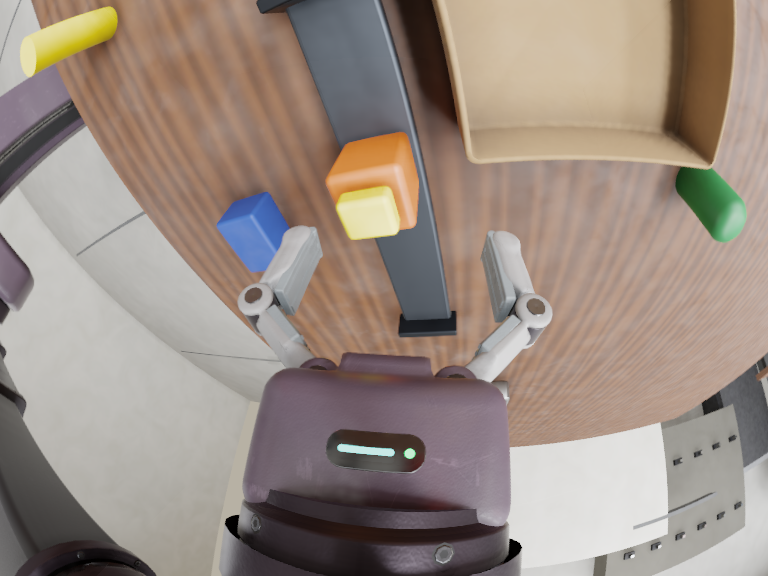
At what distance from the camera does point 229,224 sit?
0.782 ft

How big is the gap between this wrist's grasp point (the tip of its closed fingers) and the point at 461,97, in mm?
86

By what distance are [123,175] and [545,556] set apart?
300.5 centimetres

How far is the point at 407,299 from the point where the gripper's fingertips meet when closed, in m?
0.22

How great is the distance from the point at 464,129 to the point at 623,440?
9.852ft

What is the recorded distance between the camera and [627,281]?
27.7cm

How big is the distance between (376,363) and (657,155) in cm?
21.9

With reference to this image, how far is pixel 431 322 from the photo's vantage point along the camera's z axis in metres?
0.36

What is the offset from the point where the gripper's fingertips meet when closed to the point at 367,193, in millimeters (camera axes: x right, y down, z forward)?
(-15, -32, 38)

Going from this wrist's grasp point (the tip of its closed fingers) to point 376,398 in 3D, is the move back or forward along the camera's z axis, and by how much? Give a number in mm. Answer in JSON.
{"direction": "back", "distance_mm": 61}

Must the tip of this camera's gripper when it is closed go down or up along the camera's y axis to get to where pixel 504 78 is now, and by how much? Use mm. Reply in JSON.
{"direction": "up", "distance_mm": 120}

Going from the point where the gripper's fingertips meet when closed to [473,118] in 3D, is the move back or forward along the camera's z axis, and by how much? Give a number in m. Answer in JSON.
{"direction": "forward", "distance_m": 0.059}

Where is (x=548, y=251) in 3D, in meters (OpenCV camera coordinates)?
(0.168, -0.037, 0.267)

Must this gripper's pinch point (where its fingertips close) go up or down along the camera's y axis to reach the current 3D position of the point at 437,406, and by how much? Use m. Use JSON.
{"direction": "down", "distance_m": 0.044}

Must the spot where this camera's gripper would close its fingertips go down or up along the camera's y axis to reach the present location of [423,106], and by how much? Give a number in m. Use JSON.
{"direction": "up", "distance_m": 0.109}

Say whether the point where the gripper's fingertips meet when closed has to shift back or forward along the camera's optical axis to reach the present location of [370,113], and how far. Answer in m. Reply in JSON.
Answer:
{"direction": "forward", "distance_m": 0.060}

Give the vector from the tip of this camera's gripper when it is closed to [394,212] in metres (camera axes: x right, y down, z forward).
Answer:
(0.000, -0.022, 0.043)

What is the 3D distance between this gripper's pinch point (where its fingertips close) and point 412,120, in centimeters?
11.5

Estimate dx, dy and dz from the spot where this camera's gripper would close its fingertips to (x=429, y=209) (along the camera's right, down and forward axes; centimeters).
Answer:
(3.2, -4.6, 12.0)

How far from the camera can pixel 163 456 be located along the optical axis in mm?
2865
